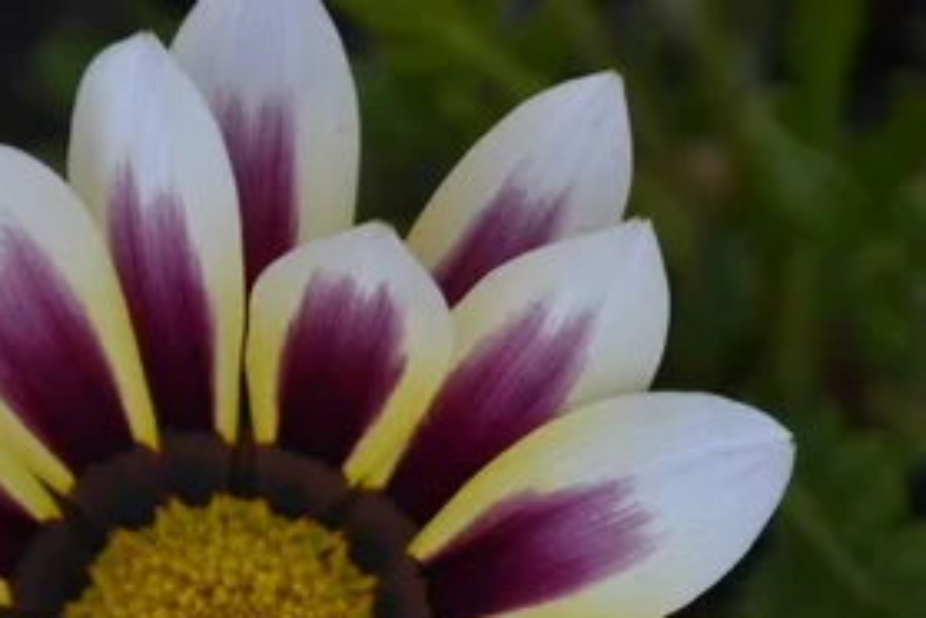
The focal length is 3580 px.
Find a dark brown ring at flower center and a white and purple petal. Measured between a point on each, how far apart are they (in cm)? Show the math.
Dark brown ring at flower center: at (197, 490), depth ~ 21.0 cm
White and purple petal: at (167, 227), depth ~ 19.5 cm
Difference across the image ~ 1.4 cm
Depth difference = 21.0 - 19.5 = 1.5 cm
Distance = sqrt(difference across the image**2 + depth difference**2) = sqrt(1.4**2 + 1.5**2) = 2.1 cm
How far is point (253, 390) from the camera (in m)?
0.20
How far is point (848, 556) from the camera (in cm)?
22.7
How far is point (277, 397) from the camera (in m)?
0.20
